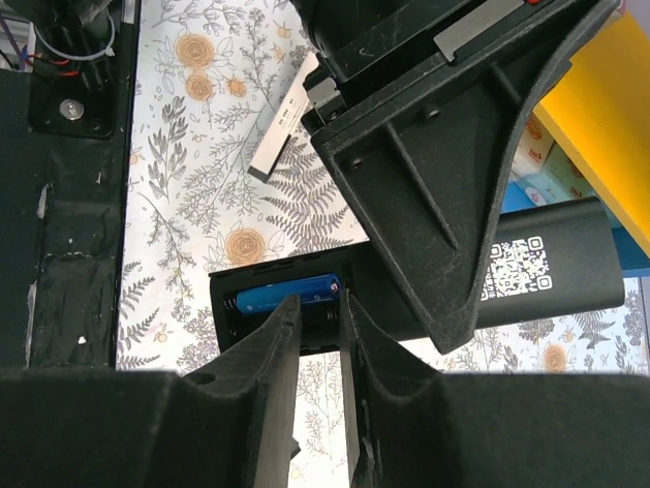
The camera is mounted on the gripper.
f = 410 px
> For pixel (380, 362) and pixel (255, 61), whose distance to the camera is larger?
Pixel (255, 61) is further away.
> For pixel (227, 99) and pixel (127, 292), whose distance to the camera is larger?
Pixel (227, 99) is further away.
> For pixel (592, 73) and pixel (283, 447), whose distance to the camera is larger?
Pixel (592, 73) is further away.
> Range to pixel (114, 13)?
Somewhere near 40.8 centimetres.
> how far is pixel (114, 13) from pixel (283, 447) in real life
Somewhere around 46.4 centimetres.
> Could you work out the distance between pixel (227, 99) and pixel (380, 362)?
The distance is about 40.8 centimetres.
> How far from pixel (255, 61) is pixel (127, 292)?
About 27.9 centimetres, straight-line.
